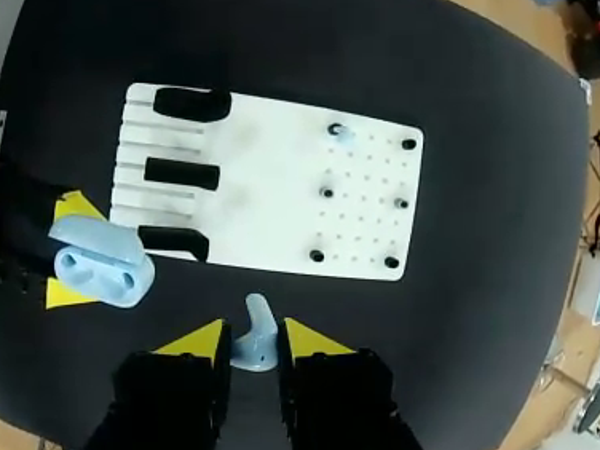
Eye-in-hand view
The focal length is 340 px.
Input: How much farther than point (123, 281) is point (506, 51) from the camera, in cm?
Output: 21 cm
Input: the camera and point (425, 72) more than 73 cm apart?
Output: no
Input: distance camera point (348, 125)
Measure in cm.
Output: 31 cm
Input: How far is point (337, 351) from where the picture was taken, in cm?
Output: 9 cm
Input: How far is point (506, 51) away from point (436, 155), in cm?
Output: 20 cm
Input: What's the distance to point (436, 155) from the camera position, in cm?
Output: 34 cm
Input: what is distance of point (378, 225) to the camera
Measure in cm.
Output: 33 cm
